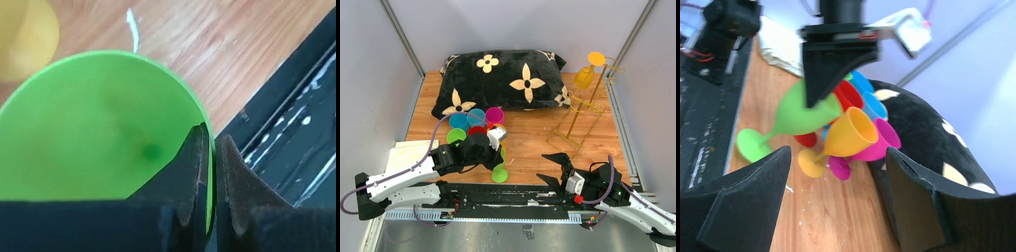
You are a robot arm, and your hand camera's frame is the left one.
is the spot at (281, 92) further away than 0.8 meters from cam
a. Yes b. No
b
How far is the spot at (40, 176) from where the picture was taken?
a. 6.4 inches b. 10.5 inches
a
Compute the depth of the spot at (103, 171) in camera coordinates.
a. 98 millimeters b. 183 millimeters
b
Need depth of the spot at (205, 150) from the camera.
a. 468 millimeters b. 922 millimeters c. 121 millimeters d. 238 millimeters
c
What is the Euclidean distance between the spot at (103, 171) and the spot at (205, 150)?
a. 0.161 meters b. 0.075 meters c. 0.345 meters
b
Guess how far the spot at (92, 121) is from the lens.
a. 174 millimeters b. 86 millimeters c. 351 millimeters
a
